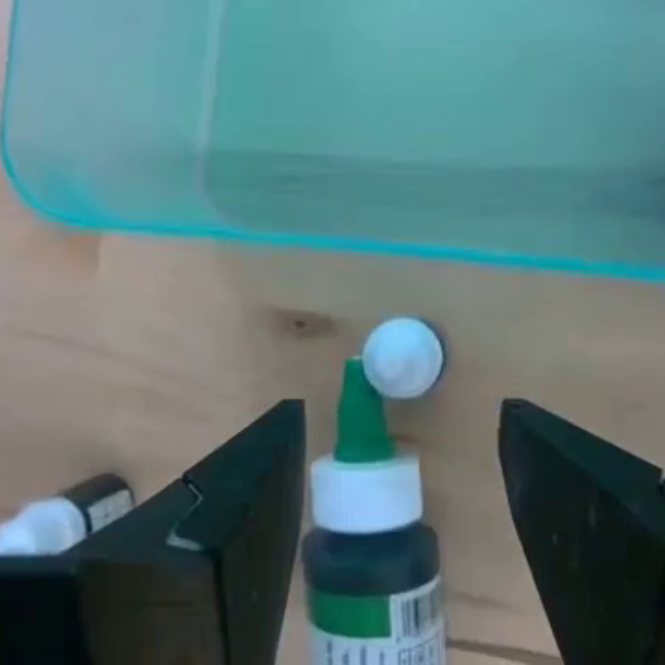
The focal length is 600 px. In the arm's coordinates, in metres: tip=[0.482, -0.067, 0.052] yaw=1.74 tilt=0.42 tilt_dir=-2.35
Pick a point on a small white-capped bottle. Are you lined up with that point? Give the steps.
Small white-capped bottle: at (401, 355)
Spot straight below the gripper: (452, 396)
Offset right in the image ~ -0.009 m
Offset up in the image ~ 0.013 m
Image right, in the arm's axes = (cos(yaw), sin(yaw)) = (cos(1.74), sin(1.74)) = (-0.168, 0.986)
Image up, in the arm's axes = (-sin(yaw), cos(yaw)) = (-0.986, -0.168)
Move = offset right * image right + offset up * image up = -0.009 * (-0.168, 0.986) + 0.013 * (-0.986, -0.168) = (-0.011, -0.011) m
Target = tip + move = (0.482, -0.067) + (-0.011, -0.011) = (0.471, -0.078) m
Length of the move = sqrt((-0.011)**2 + (-0.011)**2) = 0.016 m
Lined up (within 0.02 m)? 0.016 < 0.02, so yes
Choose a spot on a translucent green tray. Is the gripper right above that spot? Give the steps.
Translucent green tray: at (471, 176)
Spot straight below the gripper: (452, 396)
Offset right in the image ~ 0.004 m
Offset up in the image ~ 0.060 m
Image right, in the arm's axes = (cos(yaw), sin(yaw)) = (cos(1.74), sin(1.74)) = (-0.168, 0.986)
Image up, in the arm's axes = (-sin(yaw), cos(yaw)) = (-0.986, -0.168)
Move = offset right * image right + offset up * image up = 0.004 * (-0.168, 0.986) + 0.060 * (-0.986, -0.168) = (-0.060, -0.006) m
Target = tip + move = (0.482, -0.067) + (-0.060, -0.006) = (0.422, -0.073) m
Length of the move = sqrt((-0.060)**2 + (-0.006)**2) = 0.060 m
Lined up (within 0.02 m)? 0.060 >= 0.02, so no
